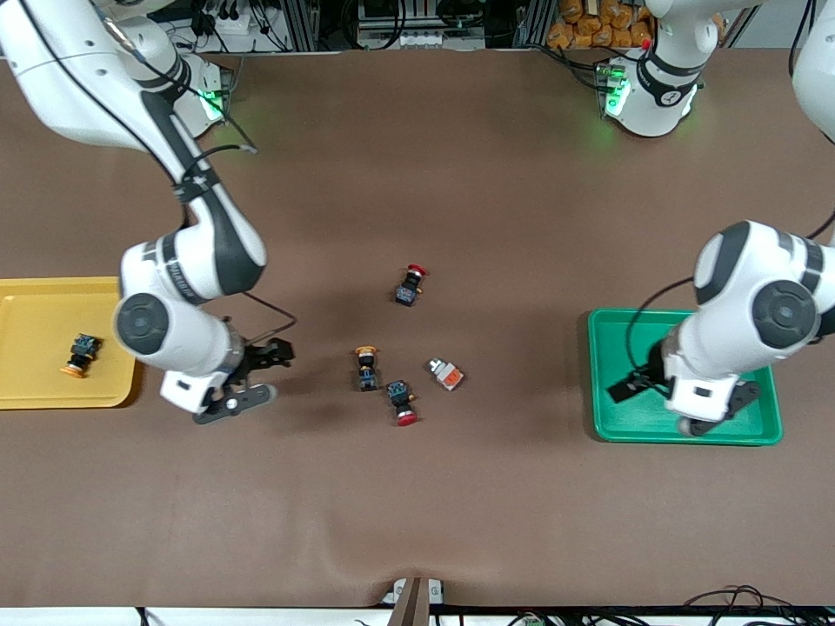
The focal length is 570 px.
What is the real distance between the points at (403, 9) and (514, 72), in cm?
94.1
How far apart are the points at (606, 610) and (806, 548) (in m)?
0.36
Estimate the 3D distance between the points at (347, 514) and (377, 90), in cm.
92.0
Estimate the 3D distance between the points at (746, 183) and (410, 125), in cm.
74.2
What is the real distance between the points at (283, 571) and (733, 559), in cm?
76.9
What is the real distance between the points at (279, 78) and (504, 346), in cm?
82.3
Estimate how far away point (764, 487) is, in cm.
100.7
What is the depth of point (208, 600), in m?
0.95
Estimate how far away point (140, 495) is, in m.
1.02
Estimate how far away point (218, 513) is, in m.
1.00
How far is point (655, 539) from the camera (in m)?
0.98
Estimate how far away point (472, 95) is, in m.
1.30
